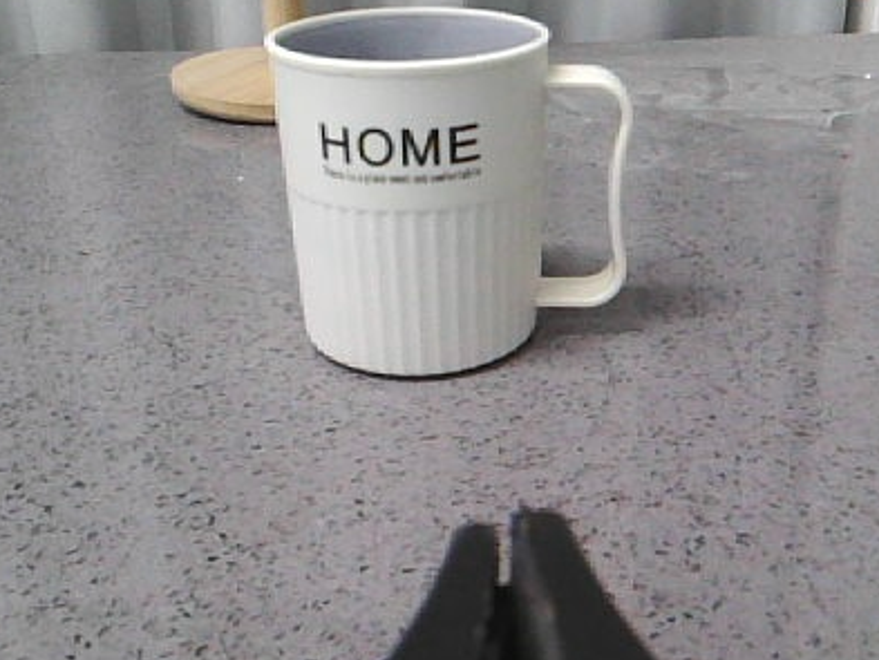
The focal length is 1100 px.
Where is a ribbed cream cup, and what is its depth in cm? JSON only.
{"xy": [426, 195], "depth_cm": 30.6}
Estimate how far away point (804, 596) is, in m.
0.244
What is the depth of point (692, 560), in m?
0.255
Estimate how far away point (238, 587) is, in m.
0.249
